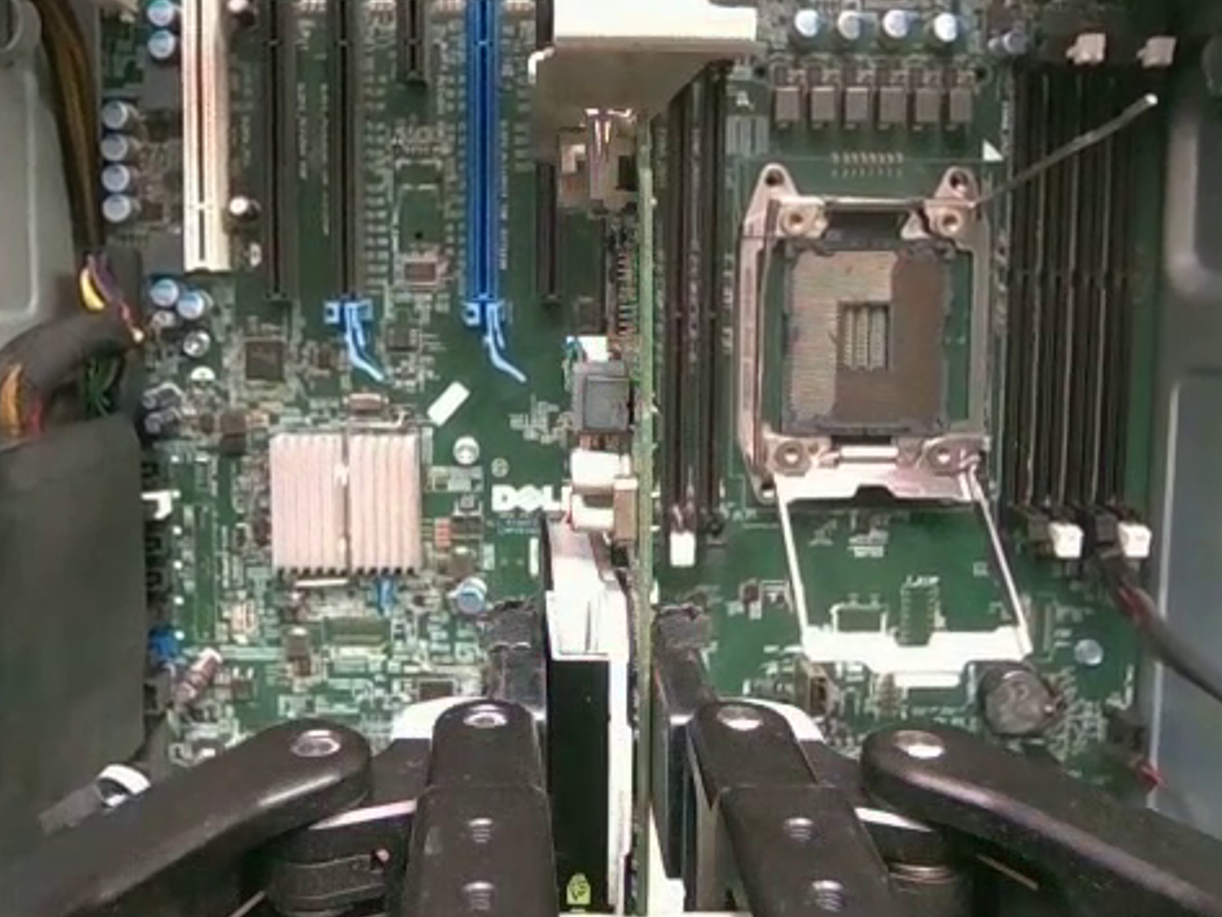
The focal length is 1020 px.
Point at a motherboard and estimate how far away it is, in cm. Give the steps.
Position in the image: (860, 363)
Endpoints: (145, 260), (1152, 283)
Apparent size = sqrt((1152 - 145)**2 + (283 - 260)**2) = 1007 px
Real size ~ 30.7 cm
Depth = focal length * real size / apparent size = 1020 * 30.7 / 1007 = 31.1 cm
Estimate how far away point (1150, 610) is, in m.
0.284
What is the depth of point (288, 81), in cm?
30.4
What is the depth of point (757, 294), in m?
0.308
